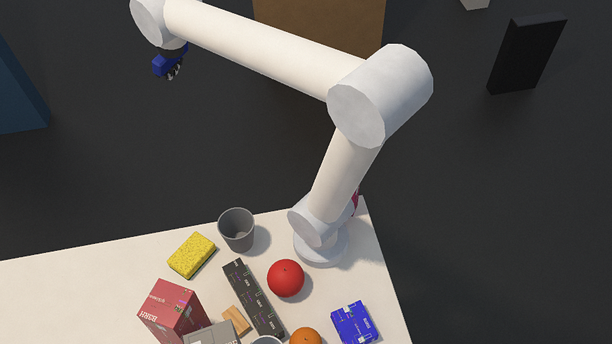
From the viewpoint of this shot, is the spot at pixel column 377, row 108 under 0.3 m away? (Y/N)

N.

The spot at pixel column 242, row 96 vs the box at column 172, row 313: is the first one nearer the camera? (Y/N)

N.

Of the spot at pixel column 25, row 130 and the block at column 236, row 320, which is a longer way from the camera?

spot at pixel column 25, row 130

